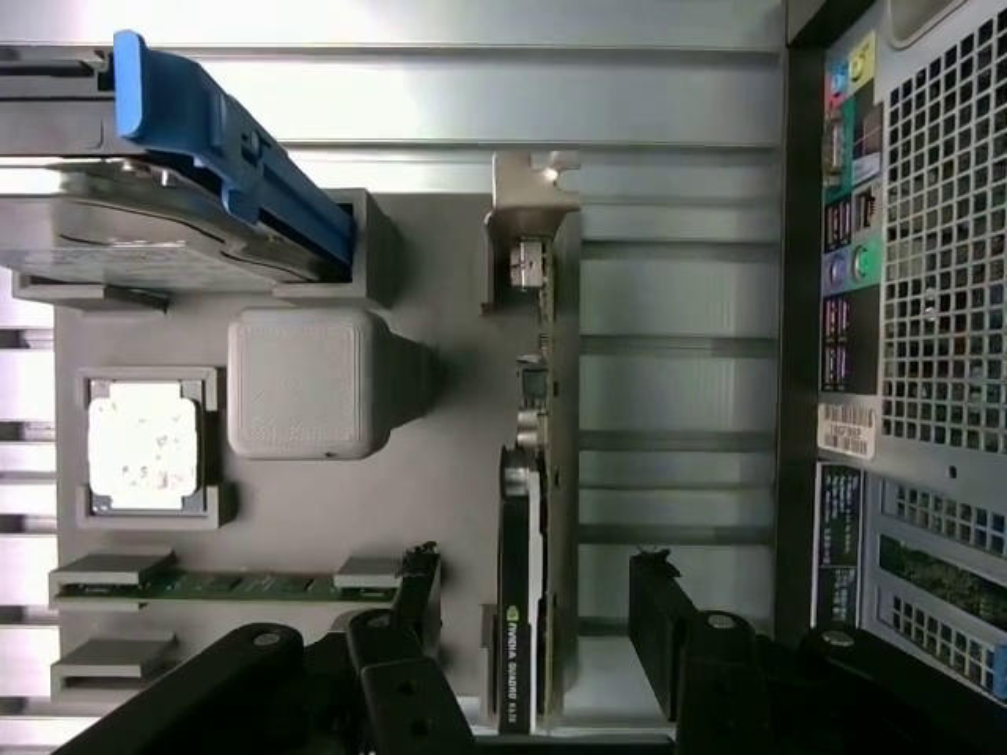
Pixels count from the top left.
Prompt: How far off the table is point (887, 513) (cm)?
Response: 3.0 cm

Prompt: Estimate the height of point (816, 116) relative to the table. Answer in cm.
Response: 2.0 cm

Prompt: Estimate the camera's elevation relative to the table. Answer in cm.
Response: 25.7 cm

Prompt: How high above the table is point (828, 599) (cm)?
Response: 1.7 cm

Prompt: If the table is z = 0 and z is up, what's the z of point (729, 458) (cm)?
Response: 0.0 cm

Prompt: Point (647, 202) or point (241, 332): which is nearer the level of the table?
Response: point (647, 202)

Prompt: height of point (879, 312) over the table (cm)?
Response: 5.5 cm

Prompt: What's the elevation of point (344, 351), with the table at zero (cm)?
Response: 14.3 cm

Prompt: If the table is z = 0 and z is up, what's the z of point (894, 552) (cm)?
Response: 3.7 cm

